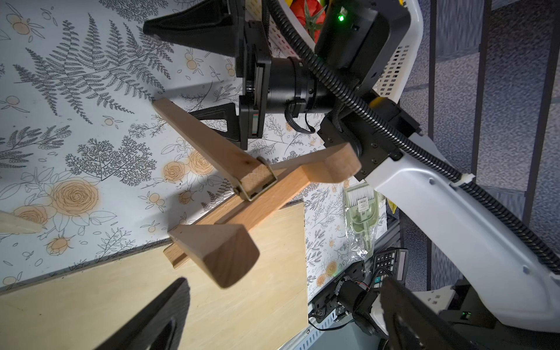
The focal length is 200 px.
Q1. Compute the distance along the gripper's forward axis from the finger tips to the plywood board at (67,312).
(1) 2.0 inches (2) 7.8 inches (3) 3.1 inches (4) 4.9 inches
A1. 3

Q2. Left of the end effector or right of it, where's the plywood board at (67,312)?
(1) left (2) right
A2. 1

